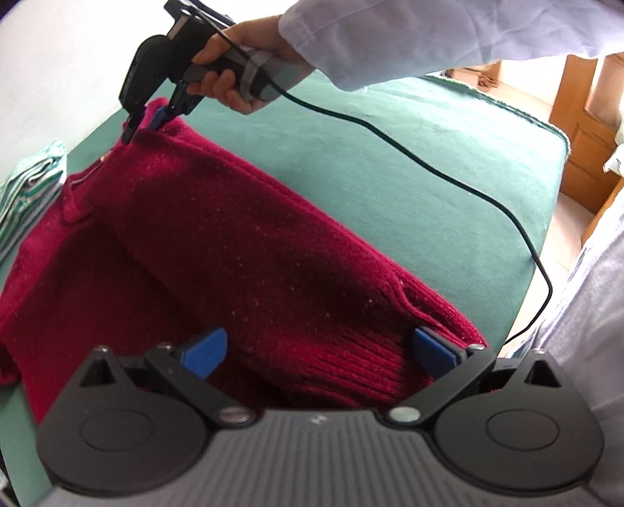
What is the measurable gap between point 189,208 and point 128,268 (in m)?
0.084

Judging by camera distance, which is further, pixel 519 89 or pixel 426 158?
pixel 519 89

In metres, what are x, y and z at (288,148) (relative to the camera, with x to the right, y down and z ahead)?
(-0.031, -0.114, 0.275)

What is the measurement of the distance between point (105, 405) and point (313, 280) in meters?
0.124

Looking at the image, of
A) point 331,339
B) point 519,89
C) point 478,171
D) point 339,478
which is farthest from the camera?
point 519,89

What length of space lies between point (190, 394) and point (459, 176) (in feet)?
0.843

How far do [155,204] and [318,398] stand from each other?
0.187 metres

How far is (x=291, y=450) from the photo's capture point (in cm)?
4.8

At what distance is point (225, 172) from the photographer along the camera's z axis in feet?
0.669

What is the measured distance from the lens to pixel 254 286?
0.164 m

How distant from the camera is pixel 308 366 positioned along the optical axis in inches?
5.52

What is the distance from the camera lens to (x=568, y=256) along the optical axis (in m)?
0.977

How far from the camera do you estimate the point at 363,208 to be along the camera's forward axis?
225 millimetres

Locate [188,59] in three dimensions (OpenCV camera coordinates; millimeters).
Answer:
(-121, -188, 201)

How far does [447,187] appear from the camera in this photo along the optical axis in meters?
0.227

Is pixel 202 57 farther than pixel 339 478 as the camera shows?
Yes

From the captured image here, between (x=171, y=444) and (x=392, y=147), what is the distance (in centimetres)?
27.9

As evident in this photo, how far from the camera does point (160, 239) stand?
0.193 meters

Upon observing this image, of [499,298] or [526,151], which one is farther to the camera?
[526,151]

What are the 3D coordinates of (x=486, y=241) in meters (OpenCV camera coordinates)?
(0.125, -0.016, 0.194)

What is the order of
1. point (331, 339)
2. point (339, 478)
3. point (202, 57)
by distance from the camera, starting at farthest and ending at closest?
point (202, 57) > point (331, 339) > point (339, 478)

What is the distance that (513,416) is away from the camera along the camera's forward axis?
5.1 centimetres

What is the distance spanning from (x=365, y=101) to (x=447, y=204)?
0.593 ft
